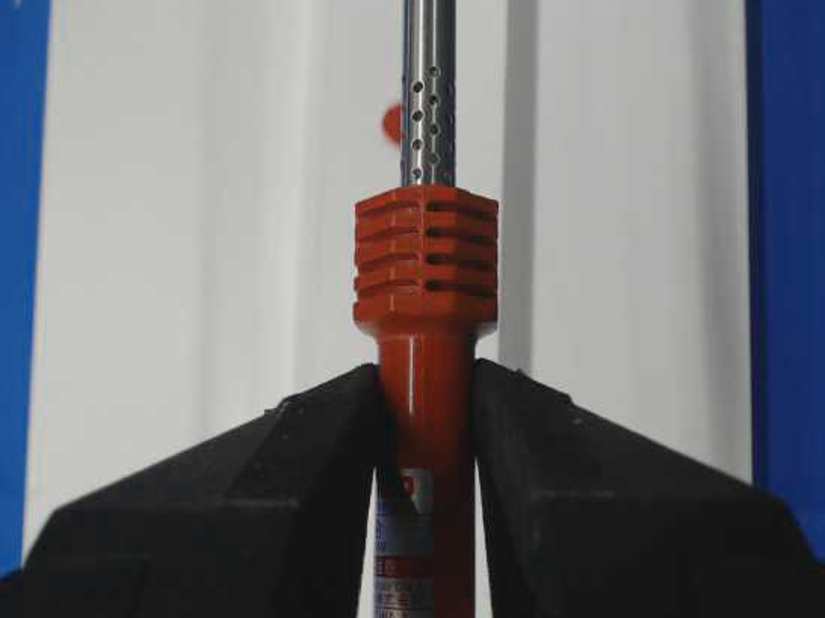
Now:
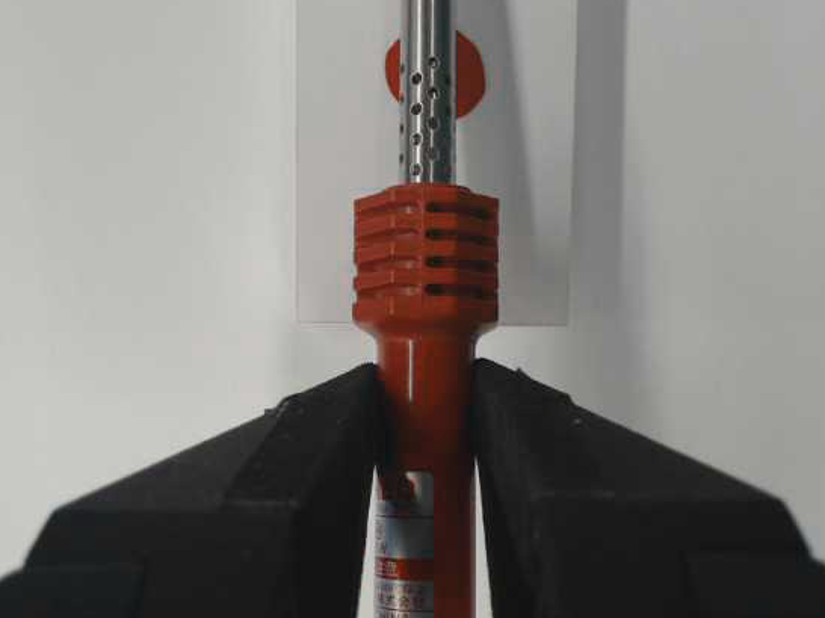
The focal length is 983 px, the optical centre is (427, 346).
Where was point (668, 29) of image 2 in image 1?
[583, 305]
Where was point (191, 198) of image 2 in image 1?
[252, 409]
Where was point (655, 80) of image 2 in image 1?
[574, 339]
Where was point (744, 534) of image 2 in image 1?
on the gripper
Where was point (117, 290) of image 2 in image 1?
hidden
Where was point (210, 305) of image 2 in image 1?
hidden
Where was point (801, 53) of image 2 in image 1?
[673, 324]
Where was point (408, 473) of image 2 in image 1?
moved
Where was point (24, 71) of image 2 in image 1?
[143, 319]
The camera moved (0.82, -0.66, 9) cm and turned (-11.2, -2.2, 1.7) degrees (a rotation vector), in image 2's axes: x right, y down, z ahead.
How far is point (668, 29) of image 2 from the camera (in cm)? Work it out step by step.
Same point in image 1: (583, 305)
Lens distortion: small
Corrected for the turn = (583, 305) rotated by (11.2, 2.2, -1.7) degrees = (623, 102)
Parallax in y = 102 - 29 = 73 px
Pixels from centre = 102 - 346 = -244 px
Depth = (focal length · move down - pixels from centre · move ahead) / parallax = (983 · (-0.66) - (-244) · 9) / 73 = (-648.78 - (-2196)) / 73 = 1547.22 / 73 = 21.2 cm
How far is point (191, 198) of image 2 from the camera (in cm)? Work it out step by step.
Same point in image 1: (252, 409)
Lens distortion: small
Corrected for the turn = (252, 409) rotated by (11.2, 2.2, -1.7) degrees = (289, 221)
Parallax in x = 289 - 191 = 98 px
Pixels from centre = 289 - 427 = -138 px
Depth = (focal length · move right - pixels from centre · move ahead) / parallax = (983 · 0.82 - (-138) · 9) / 98 = (806.06 - (-1242)) / 98 = 2048.06 / 98 = 20.9 cm
